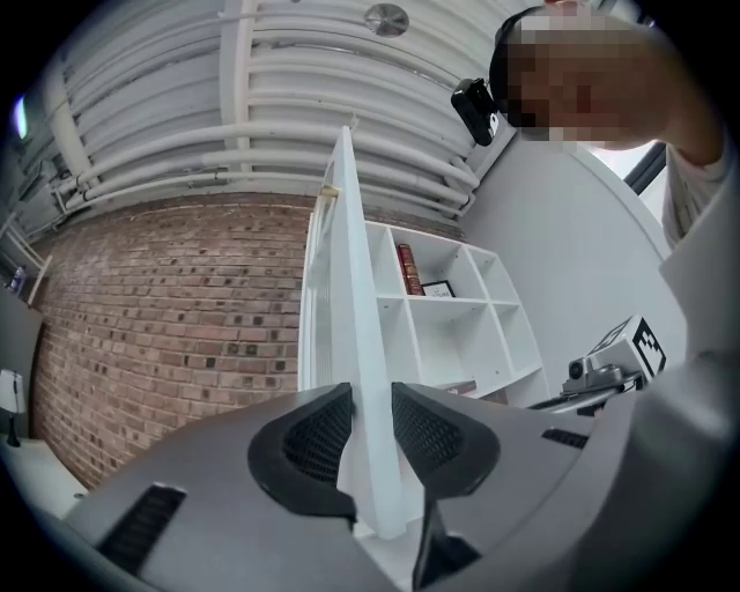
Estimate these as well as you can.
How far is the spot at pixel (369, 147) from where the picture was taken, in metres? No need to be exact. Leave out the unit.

0.83

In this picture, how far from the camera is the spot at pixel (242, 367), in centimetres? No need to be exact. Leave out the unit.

53

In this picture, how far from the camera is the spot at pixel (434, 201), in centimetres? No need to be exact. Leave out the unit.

123

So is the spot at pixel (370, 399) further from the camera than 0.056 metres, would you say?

yes

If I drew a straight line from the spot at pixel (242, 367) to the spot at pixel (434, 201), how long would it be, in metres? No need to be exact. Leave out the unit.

1.56

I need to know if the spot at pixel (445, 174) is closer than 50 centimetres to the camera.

no

